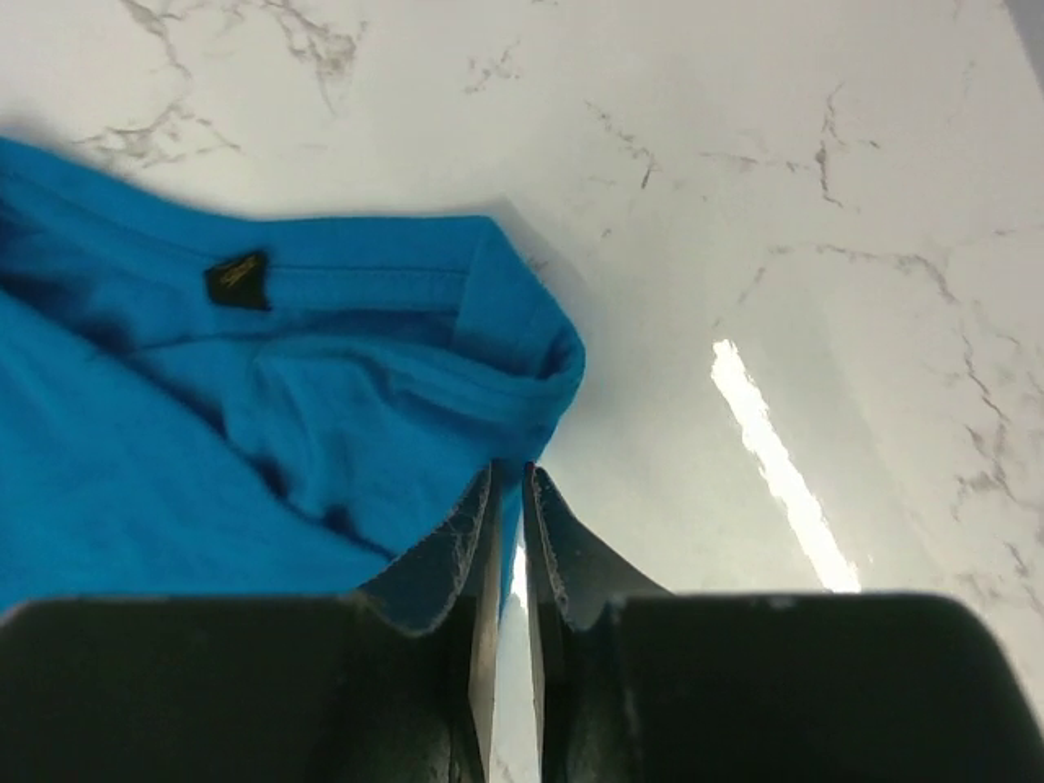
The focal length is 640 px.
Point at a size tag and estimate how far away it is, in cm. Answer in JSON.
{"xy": [234, 281], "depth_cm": 17.1}
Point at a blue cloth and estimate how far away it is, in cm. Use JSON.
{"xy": [198, 447], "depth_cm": 18.5}
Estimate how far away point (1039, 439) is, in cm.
14.6
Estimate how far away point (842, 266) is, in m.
0.14
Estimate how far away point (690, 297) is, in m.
0.15
